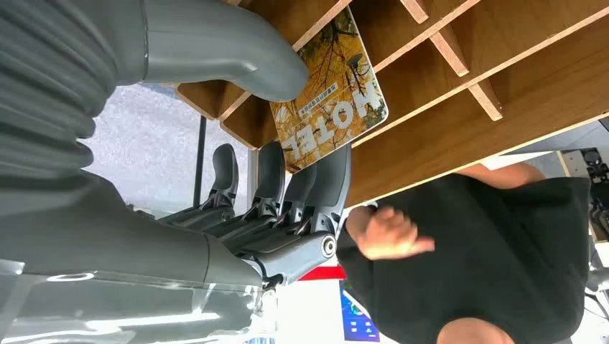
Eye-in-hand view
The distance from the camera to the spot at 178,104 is 159.7 cm.
